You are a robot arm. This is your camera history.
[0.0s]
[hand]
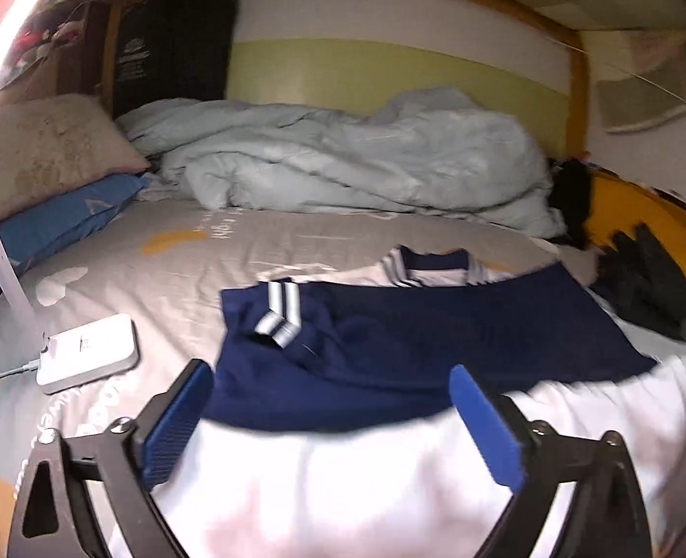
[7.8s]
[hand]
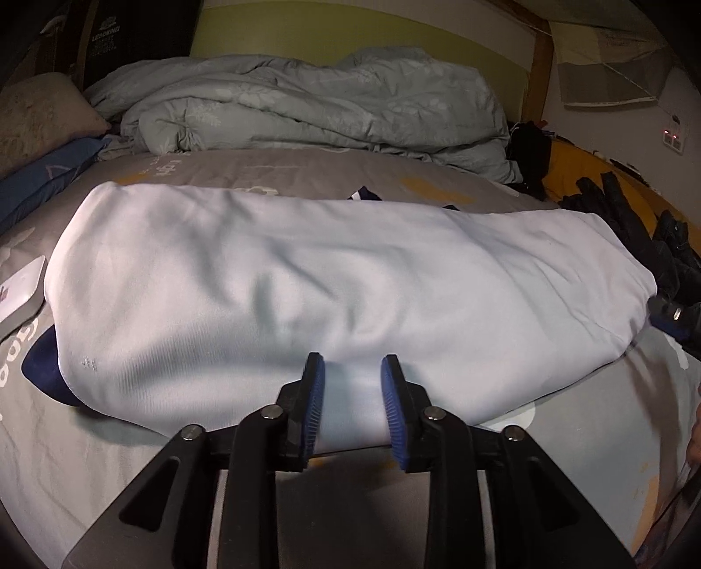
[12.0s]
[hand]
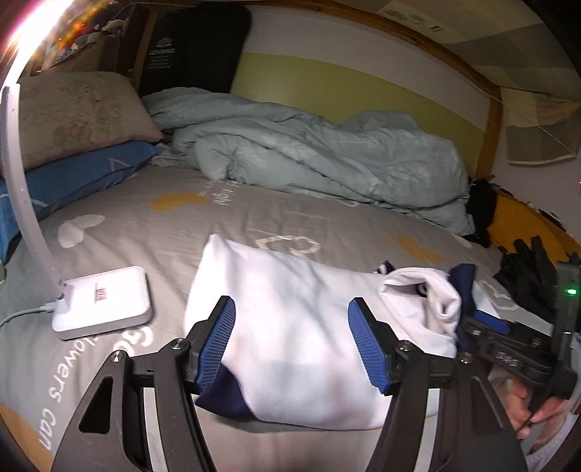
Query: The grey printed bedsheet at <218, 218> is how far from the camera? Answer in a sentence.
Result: The grey printed bedsheet at <218, 218> appears at a camera distance of 0.43 m.
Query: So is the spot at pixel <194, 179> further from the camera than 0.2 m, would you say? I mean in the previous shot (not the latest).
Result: Yes.
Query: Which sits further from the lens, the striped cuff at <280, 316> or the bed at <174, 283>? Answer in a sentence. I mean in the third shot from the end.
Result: Of the two, the bed at <174, 283> and the striped cuff at <280, 316>, the farther is the bed.
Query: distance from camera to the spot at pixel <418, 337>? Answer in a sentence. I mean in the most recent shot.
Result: The scene depth at the spot at pixel <418, 337> is 0.19 m.
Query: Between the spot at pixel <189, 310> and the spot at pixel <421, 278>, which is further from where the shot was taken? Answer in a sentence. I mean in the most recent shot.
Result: Comparing how far the spot at pixel <421, 278> and the spot at pixel <189, 310> are from the camera, the farther is the spot at pixel <421, 278>.
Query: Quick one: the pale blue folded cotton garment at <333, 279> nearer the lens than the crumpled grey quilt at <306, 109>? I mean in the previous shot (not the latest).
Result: Yes.
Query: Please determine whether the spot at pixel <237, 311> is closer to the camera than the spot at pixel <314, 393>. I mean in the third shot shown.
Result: No.
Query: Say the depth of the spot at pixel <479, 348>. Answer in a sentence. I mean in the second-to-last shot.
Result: The spot at pixel <479, 348> has a depth from the camera of 0.12 m.
